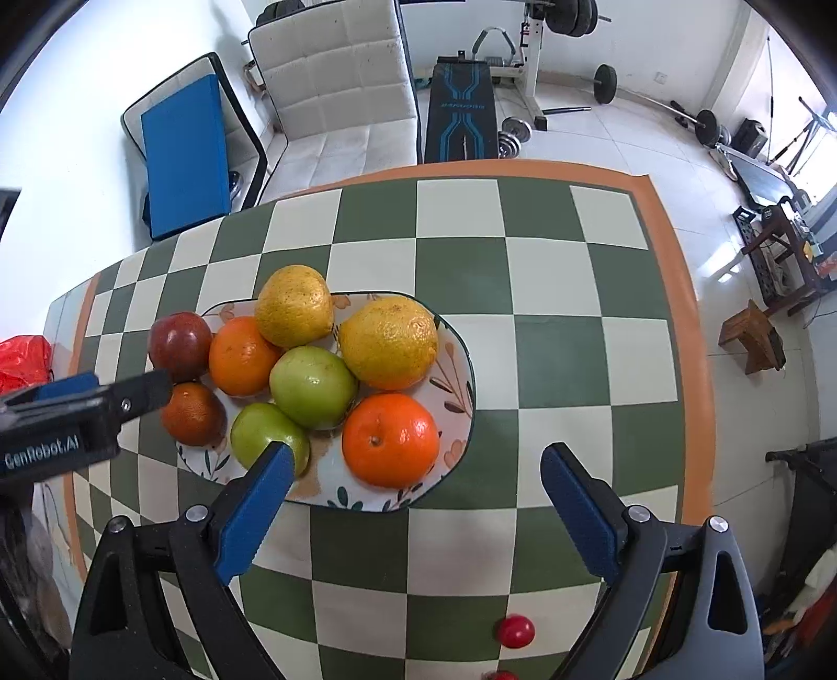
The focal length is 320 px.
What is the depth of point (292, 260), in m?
0.29
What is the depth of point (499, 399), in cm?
23.4
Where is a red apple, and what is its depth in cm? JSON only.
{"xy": [180, 344], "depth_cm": 20.2}
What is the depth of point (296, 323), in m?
0.20
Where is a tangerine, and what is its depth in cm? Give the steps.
Pixel: (389, 439)
Opposite edges: (342, 438), (439, 443)
Span in the image = sqrt((439 - 342)^2 + (443 - 438)^2) = 97 px
Real span: about 5.9 cm
Depth = focal length * real span / span in the image = 320 * 5.9 / 97 = 19.5 cm
